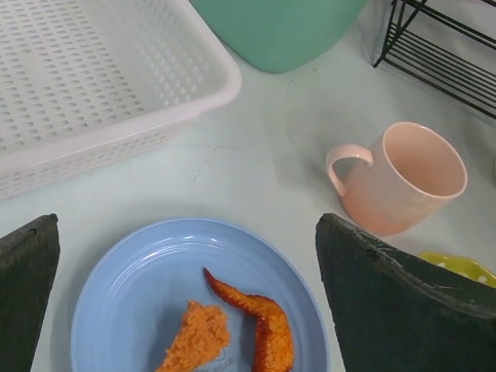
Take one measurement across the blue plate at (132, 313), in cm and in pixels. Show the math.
Real size ≈ 19.7 cm
Edges: (73, 316), (321, 316)
Apparent size = 321 - 73 = 248 px
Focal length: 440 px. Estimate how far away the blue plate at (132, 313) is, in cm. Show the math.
Depth = focal length · real size / apparent size = 440 · 19.7 / 248 = 35.0 cm
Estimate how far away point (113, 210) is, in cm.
39.8
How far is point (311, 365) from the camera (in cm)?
34.4
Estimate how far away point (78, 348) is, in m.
0.308
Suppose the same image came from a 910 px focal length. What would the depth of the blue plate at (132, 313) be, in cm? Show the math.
Depth = focal length · real size / apparent size = 910 · 19.7 / 248 = 72.3 cm
